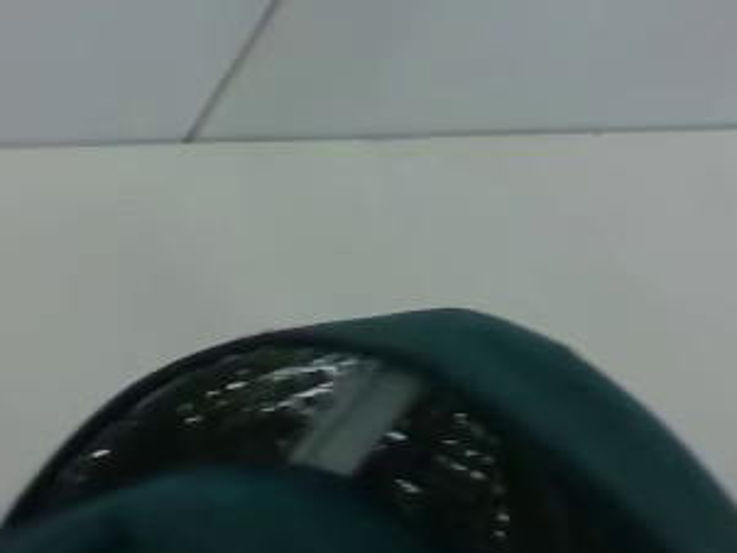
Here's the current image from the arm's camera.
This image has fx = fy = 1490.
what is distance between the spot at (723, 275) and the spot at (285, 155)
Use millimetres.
211
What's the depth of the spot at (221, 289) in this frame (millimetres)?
479
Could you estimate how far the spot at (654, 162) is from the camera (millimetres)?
671
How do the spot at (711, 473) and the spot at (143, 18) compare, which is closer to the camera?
spot at (143, 18)
